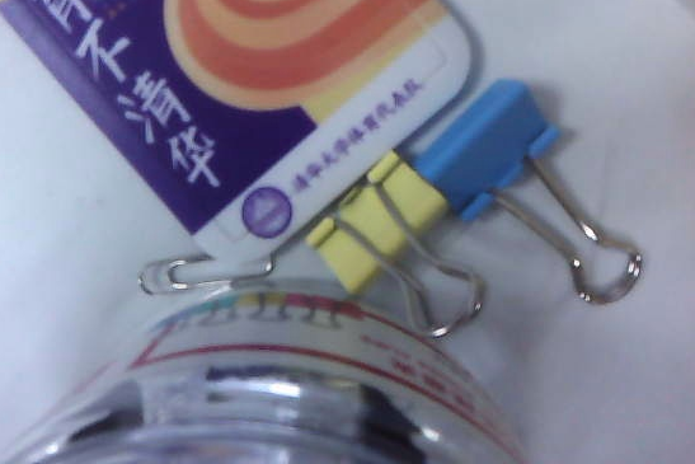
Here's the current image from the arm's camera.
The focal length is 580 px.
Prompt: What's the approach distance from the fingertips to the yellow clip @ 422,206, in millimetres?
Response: 32 mm

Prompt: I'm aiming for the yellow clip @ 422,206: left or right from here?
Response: right

